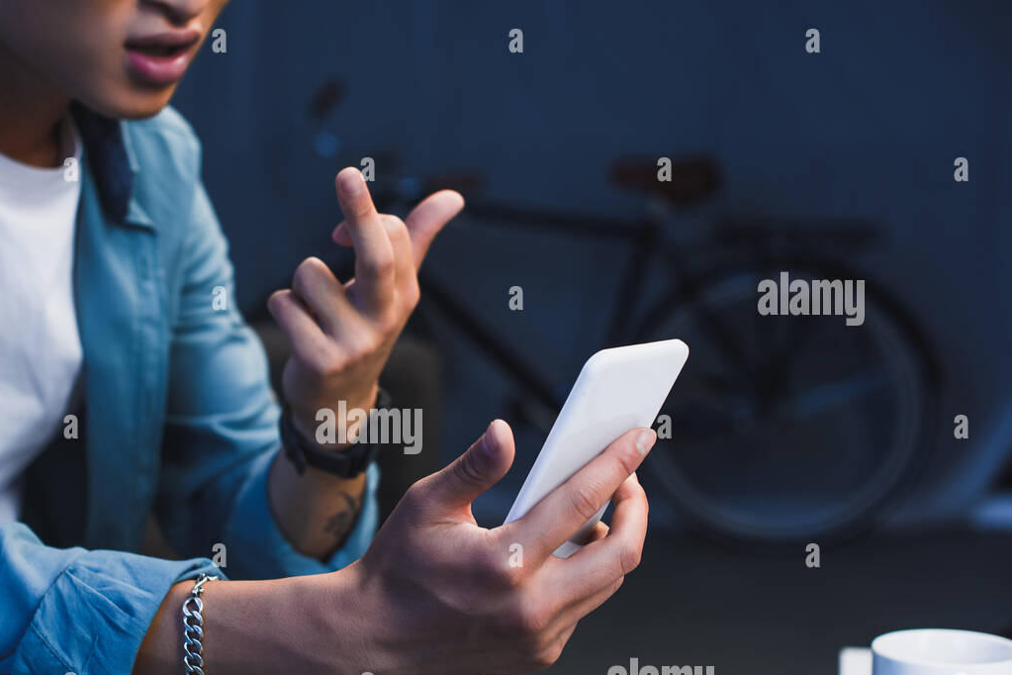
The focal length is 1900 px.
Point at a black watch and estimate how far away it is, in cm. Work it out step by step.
Pixel: (329, 458)
Endpoints: (284, 450), (376, 442)
Apparent size = √((376 − 284)² + (450 − 442)²) = 92 px
True size ≈ 6.4 cm
Distance from the camera = focal length × true size / apparent size = 1900 × 6.4 / 92 = 132.2 cm
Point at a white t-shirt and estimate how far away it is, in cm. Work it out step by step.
Pixel: (14, 316)
Endpoints: (3, 520), (22, 165)
Apparent size = √((22 − 3)² + (520 − 165)²) = 356 px
True size ≈ 24.9 cm
Distance from the camera = focal length × true size / apparent size = 1900 × 24.9 / 356 = 132.9 cm
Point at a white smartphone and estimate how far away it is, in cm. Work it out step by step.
Pixel: (601, 419)
Endpoints: (509, 522), (666, 338)
Apparent size = √((666 − 509)² + (522 − 338)²) = 242 px
True size ≈ 13.0 cm
Distance from the camera = focal length × true size / apparent size = 1900 × 13.0 / 242 = 102.1 cm
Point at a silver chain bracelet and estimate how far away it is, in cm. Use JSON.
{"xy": [198, 648], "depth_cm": 111.2}
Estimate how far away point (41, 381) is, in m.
1.340
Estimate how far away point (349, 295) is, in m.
1.256
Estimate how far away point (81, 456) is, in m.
1.402
